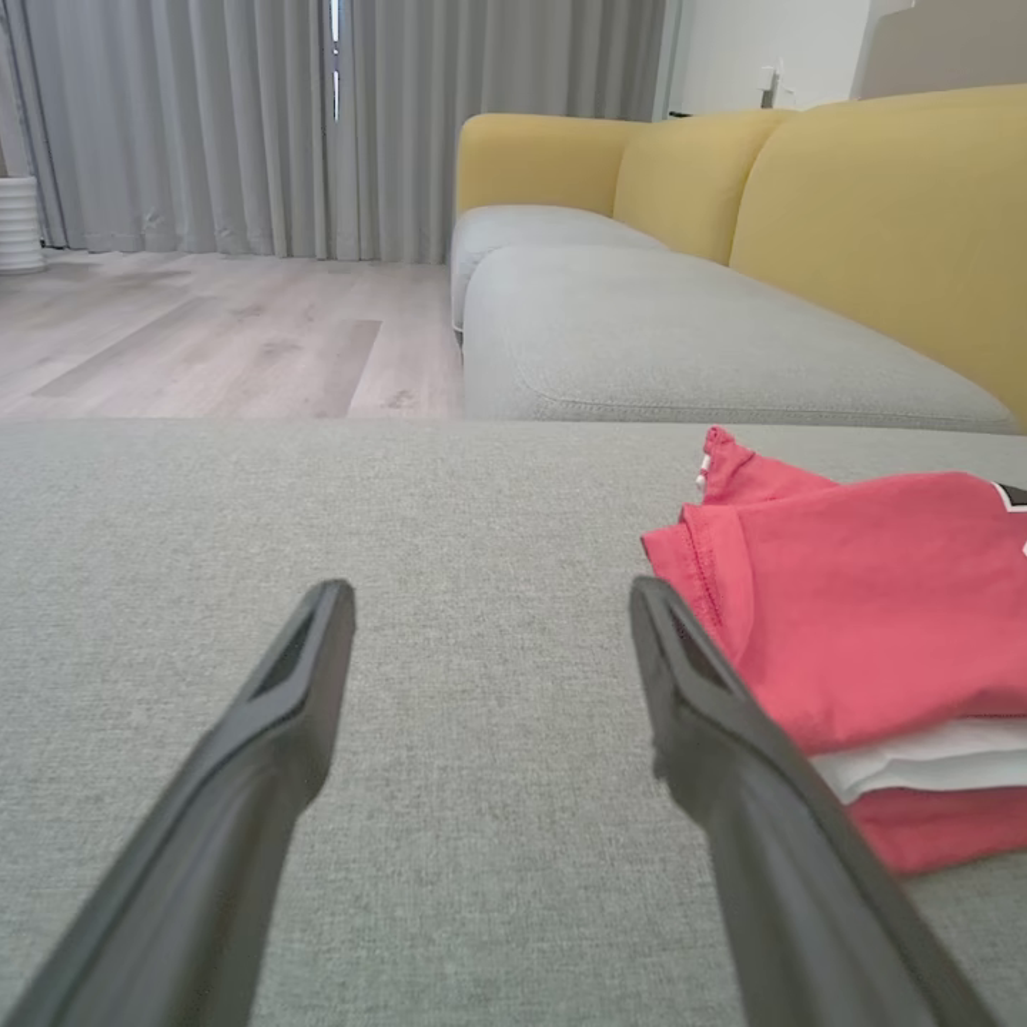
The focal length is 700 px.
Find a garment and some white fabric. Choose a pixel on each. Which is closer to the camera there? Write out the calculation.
Garment: at (916, 601), depth: about 23.4 cm
White fabric: at (973, 753), depth: about 18.5 cm
Compare the depths: 18.5 < 23.4
Closer: white fabric
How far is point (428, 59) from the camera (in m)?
3.103
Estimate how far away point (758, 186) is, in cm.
145.6
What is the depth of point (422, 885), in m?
0.177
